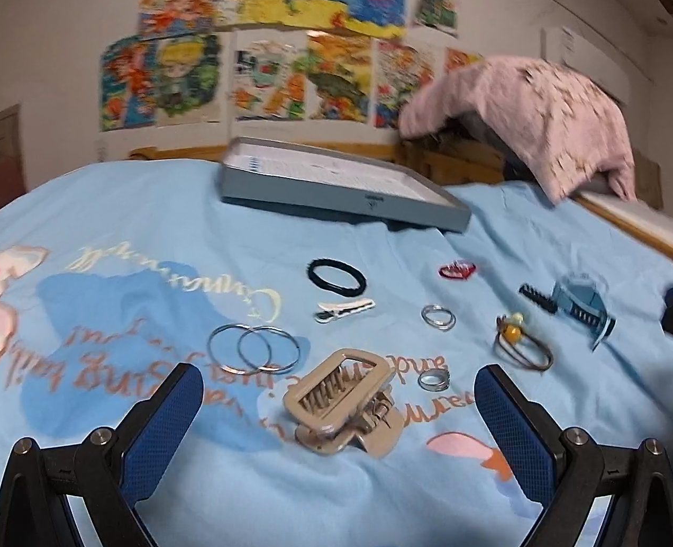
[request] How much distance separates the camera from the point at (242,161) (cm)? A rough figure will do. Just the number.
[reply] 47
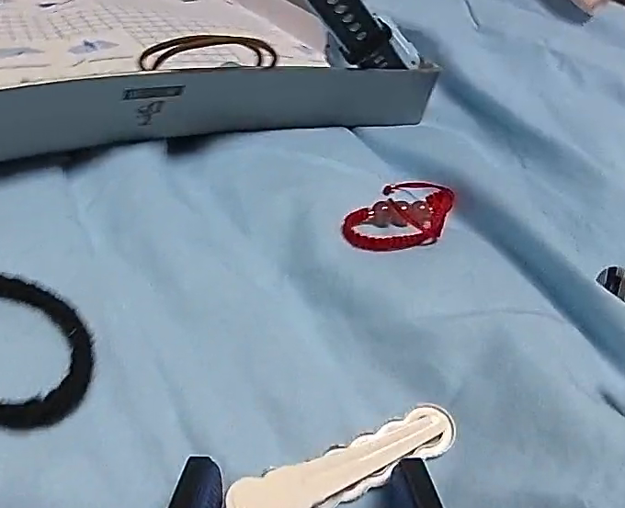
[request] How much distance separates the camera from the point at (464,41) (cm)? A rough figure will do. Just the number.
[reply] 35
